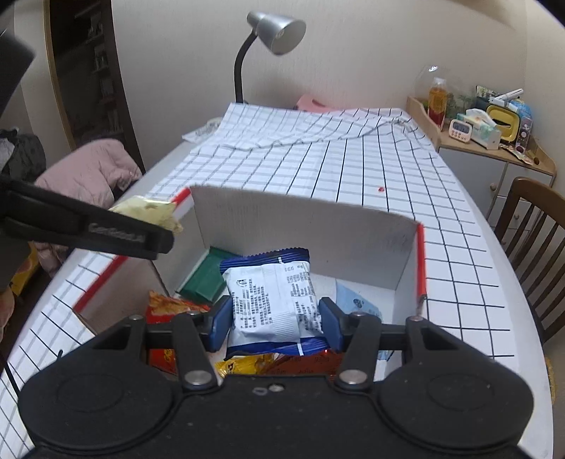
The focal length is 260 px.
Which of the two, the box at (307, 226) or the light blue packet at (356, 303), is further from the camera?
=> I'd go with the box.
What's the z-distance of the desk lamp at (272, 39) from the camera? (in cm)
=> The camera is 57.7 cm from the desk lamp at (272, 39).
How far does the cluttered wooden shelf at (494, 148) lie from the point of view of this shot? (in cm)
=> Roughly 62.5 cm from the viewpoint.
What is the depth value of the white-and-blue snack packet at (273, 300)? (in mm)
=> It's about 146 mm away.
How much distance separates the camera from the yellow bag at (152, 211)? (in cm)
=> Somewhere near 16.8 cm.
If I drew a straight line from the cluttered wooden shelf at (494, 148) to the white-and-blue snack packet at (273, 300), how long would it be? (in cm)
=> My estimate is 94.4 cm.
